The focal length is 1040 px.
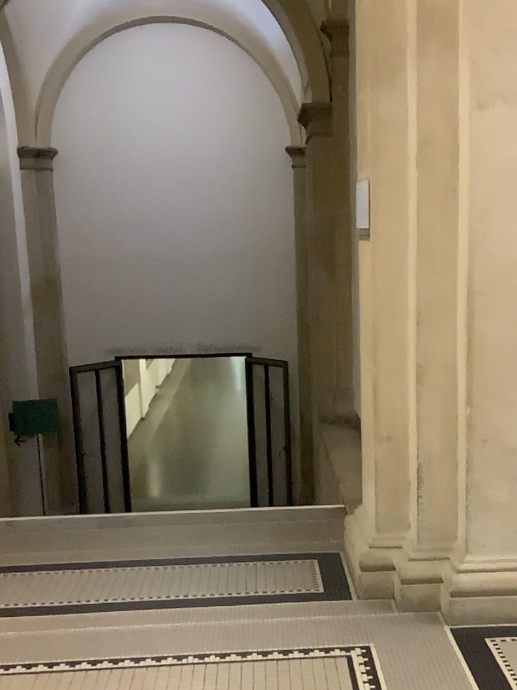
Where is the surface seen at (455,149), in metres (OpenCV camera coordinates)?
(0.77, -0.76, 4.09)

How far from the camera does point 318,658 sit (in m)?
3.88

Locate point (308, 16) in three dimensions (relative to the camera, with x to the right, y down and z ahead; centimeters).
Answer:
(24, -152, 503)

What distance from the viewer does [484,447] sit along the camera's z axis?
4.15m

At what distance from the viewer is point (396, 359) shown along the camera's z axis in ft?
14.5

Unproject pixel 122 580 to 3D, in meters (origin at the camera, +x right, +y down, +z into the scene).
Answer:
(-0.62, 1.07, 4.72)

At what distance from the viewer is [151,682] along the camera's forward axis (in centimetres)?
371

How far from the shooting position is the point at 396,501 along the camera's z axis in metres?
4.49

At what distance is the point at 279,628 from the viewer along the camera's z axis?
418 cm

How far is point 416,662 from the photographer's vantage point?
3.79 metres

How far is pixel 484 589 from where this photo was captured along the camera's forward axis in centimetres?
416

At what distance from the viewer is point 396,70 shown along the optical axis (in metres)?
4.24
